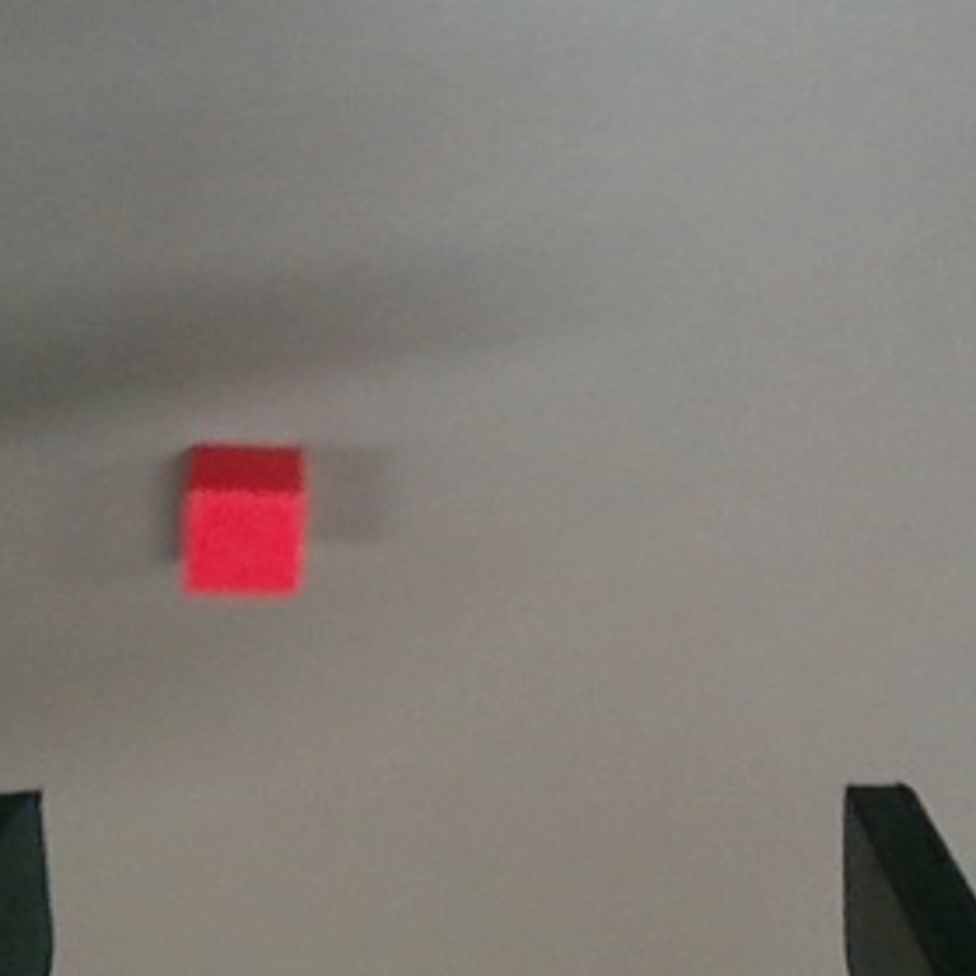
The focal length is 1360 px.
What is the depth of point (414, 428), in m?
0.443
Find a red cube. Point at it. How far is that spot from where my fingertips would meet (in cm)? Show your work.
Where the fingertips would meet: at (447, 809), depth ~ 16.4 cm
Red cube: at (243, 522), depth ~ 40.8 cm
Forward = object depth - fingertip depth = 40.8 - 16.4 = 24.4 cm
Right of the fingertips ~ -7.8 cm
Down from the fingertips ~ 0.2 cm
Straight-line distance = sqrt(forward**2 + right**2 + down**2) = sqrt(24.4**2 + (-7.8)**2 + 0.2**2) = 25.6 cm
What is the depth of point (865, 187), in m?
0.440
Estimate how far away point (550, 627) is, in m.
0.475
